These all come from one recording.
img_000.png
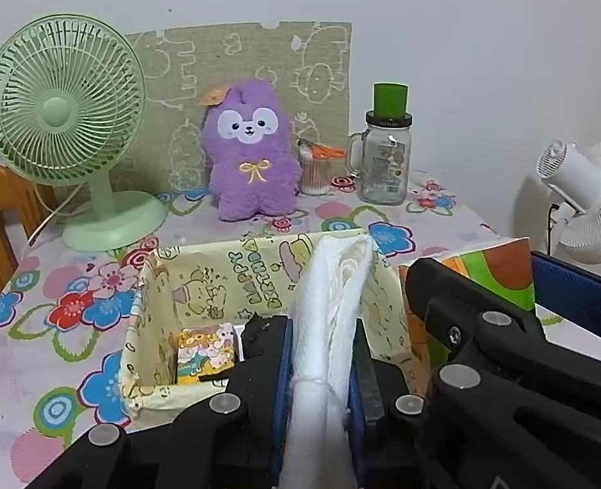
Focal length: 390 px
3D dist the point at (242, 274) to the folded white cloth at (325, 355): 0.261 m.
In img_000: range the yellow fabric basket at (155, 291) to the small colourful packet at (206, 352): 0.065 m.
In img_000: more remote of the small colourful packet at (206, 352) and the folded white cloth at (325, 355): The small colourful packet.
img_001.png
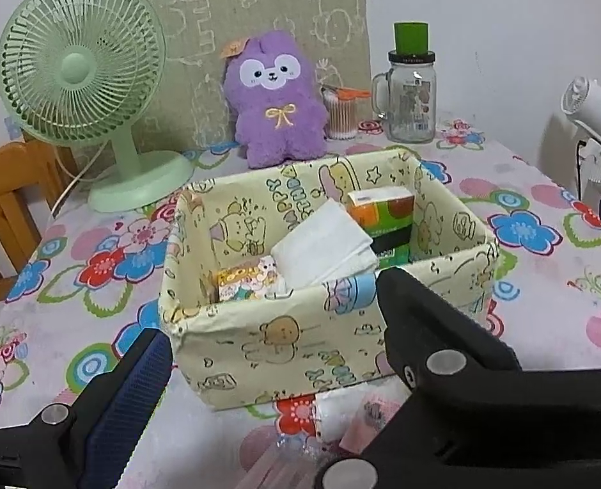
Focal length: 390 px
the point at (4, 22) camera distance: 0.455 m.
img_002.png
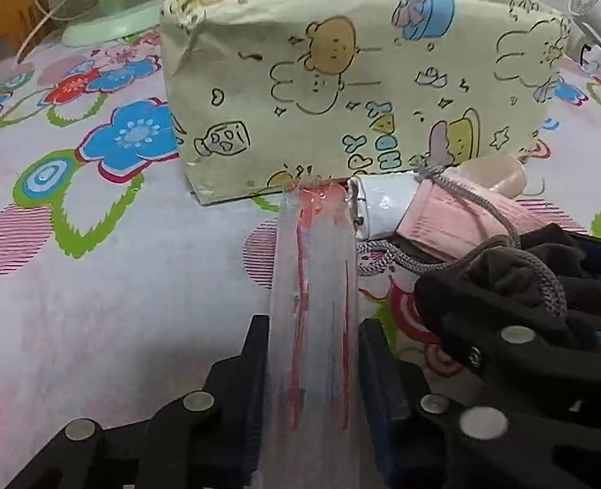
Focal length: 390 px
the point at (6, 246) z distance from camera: 0.174 m.
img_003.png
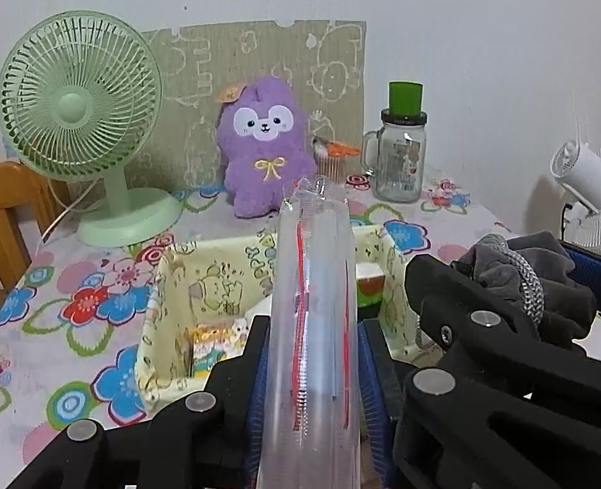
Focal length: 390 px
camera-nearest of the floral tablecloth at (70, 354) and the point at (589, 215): The floral tablecloth at (70, 354).
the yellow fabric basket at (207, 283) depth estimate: 0.344 m.
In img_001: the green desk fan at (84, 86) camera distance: 0.370 m.
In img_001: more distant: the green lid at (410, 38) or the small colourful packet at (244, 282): The green lid.
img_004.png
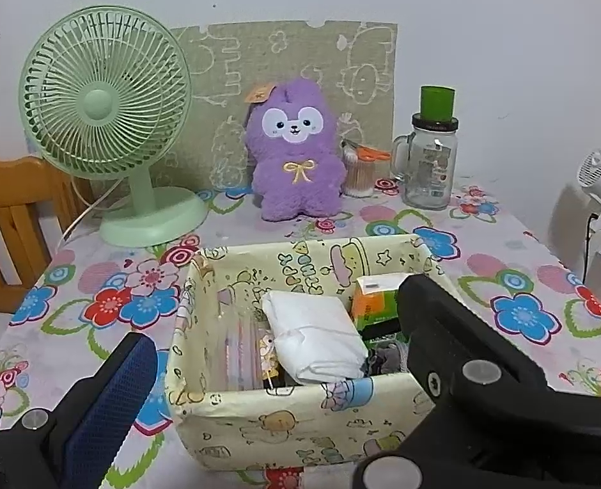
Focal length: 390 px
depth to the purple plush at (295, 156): 0.550 m.
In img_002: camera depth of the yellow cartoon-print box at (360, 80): 0.149 m.
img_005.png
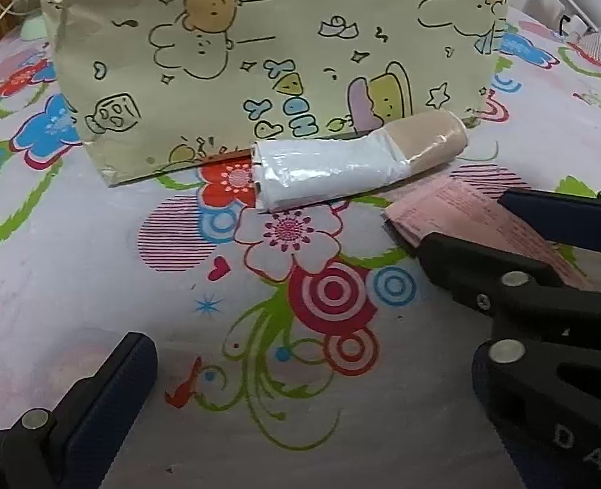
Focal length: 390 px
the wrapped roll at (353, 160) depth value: 0.152 m.
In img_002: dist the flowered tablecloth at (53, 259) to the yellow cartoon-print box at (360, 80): 0.167 m.
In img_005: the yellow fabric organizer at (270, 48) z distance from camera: 0.134 m.
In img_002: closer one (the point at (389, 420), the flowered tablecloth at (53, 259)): The point at (389, 420).
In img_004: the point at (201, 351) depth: 0.265 m.
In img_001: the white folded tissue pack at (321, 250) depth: 0.269 m.
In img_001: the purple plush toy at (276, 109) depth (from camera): 0.533 m.
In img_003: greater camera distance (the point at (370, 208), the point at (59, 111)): The point at (370, 208).
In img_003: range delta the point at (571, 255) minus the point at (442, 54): -0.515 m.
